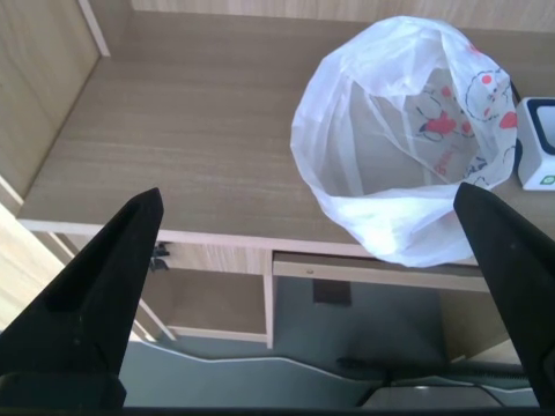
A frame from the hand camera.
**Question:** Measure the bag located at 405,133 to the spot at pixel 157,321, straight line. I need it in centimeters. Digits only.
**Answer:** 71.0

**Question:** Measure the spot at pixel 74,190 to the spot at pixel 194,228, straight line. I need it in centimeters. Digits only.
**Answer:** 16.7

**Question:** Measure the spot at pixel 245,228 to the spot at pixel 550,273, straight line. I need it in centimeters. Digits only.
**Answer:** 38.0

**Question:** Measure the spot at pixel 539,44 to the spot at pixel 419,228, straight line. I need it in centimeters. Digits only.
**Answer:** 52.5

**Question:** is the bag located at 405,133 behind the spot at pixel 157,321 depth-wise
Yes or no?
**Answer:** no

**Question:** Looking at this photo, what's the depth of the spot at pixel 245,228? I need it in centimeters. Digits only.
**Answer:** 45.4

